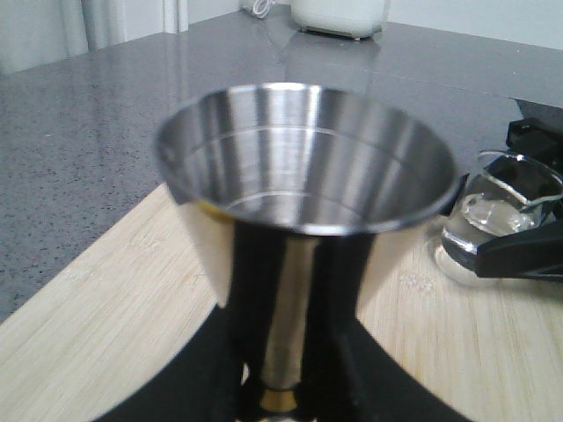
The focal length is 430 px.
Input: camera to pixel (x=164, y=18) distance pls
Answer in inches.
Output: 31.7
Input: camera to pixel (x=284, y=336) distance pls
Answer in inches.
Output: 2.6
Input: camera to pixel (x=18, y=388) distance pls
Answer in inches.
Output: 6.9
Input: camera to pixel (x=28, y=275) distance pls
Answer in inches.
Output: 9.9
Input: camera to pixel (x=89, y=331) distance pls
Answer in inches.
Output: 8.0
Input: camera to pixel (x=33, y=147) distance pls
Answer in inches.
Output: 15.1
